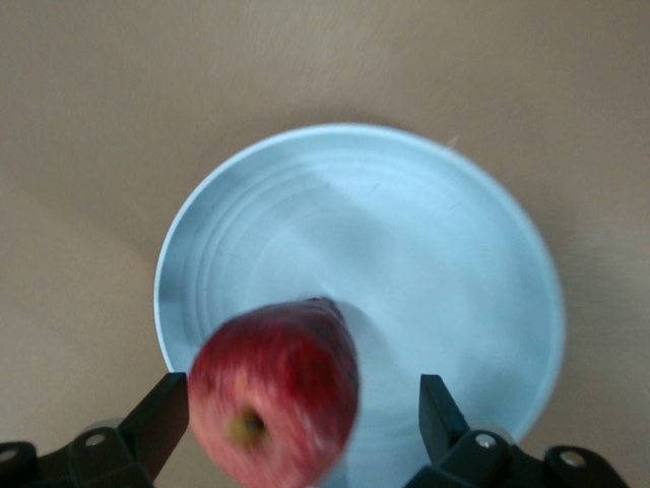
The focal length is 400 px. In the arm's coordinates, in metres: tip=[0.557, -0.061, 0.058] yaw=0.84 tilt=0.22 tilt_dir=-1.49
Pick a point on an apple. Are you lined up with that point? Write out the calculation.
Apple: pixel (276, 406)
Spot straight below the gripper: (303, 397)
Offset right in the image ≈ -0.006 m
Offset up in the image ≈ 0.008 m, after correcting for the viewing angle (in raw pixels, the point is below the landing spot)
Image right, in the arm's axes = (cos(yaw), sin(yaw)) = (cos(0.84), sin(0.84)) = (0.667, 0.745)
Image up, in the arm's axes = (-sin(yaw), cos(yaw)) = (-0.745, 0.667)
Move = offset right * image right + offset up * image up = -0.006 * (0.667, 0.745) + 0.008 * (-0.745, 0.667) = (-0.010, 0.001) m
Goal = tip + move = (0.557, -0.061) + (-0.010, 0.001) = (0.547, -0.060) m
Length of the move = sqrt((-0.010)^2 + 0.001^2) = 0.010 m
Lined up (within 0.02 m)? 0.010 < 0.02, so yes
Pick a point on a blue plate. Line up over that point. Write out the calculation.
Blue plate: pixel (406, 254)
Spot straight below the gripper: (303, 397)
Offset right in the image ≈ 0.044 m
Offset up in the image ≈ 0.047 m
Image right, in the arm's axes = (cos(yaw), sin(yaw)) = (cos(0.84), sin(0.84)) = (0.667, 0.745)
Image up, in the arm's axes = (-sin(yaw), cos(yaw)) = (-0.745, 0.667)
Move = offset right * image right + offset up * image up = 0.044 * (0.667, 0.745) + 0.047 * (-0.745, 0.667) = (-0.006, 0.064) m
Goal = tip + move = (0.557, -0.061) + (-0.006, 0.064) = (0.551, 0.003) m
Length of the move = sqrt((-0.006)^2 + 0.064^2) = 0.064 m
Lined up before moving (within 0.02 m)? 0.064 >= 0.02, so no
